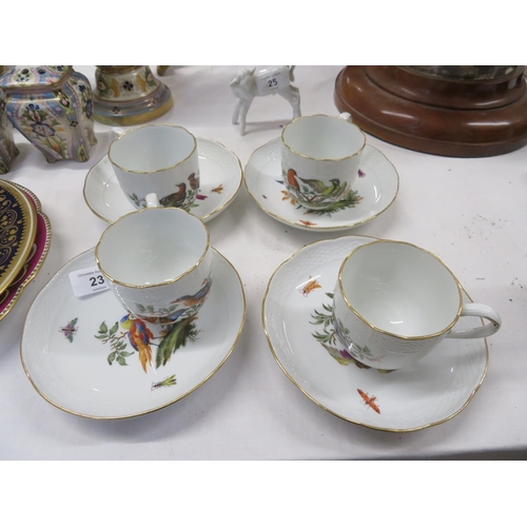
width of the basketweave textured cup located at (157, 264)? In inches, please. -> 3.1 inches
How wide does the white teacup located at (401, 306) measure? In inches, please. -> roughly 3.1 inches
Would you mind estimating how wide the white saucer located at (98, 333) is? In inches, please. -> About 5.2 inches, judging by the image.
